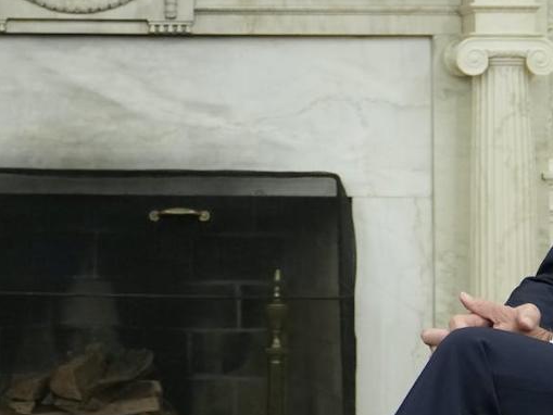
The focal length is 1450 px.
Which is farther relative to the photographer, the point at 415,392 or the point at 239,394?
the point at 239,394

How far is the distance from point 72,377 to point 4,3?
0.93 m

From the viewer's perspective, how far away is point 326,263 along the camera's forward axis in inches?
141

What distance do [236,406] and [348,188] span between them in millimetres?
616

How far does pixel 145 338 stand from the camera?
11.3 feet

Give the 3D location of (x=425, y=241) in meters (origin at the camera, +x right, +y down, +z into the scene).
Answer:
(0.37, 0.09, 3.65)

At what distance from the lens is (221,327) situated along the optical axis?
349cm

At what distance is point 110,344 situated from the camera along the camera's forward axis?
136 inches

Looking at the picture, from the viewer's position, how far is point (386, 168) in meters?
3.65

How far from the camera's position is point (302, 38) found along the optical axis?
363 centimetres

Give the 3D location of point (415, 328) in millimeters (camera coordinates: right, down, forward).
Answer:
(344, 301, 3631)

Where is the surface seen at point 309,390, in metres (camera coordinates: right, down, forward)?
(0.08, 0.44, 3.53)

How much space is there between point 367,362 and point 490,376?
180 cm

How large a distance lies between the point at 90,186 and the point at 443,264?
2.94 ft

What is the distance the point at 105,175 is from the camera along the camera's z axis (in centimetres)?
353

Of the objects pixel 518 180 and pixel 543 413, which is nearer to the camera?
pixel 543 413

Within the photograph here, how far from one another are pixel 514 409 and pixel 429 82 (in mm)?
1933

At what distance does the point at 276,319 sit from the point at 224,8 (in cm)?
79

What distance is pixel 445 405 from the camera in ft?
5.91

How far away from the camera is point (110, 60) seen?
11.8 feet
